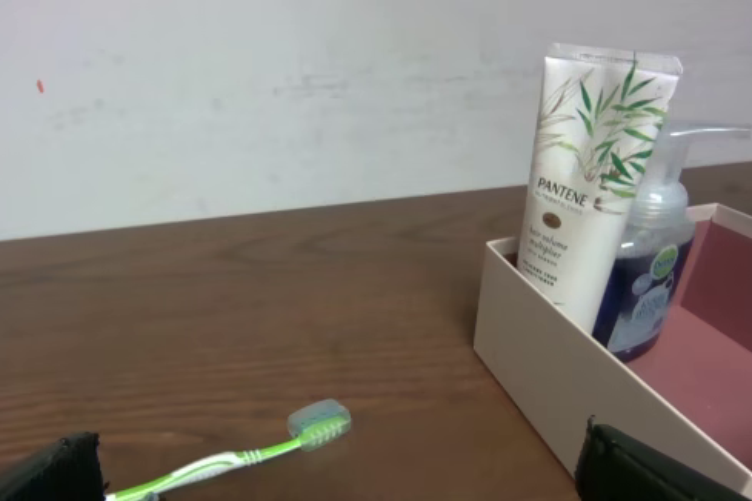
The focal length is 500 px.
(1) From the middle of the image, which direction, right or left, should a sideways sweep go so that it meets the Pantene tube on its way to the border?
[1] left
[2] right
Solution: 2
(2) Would the Pantene tube mostly fit inside a crop of the image's right half?
[1] no
[2] yes
Solution: 2
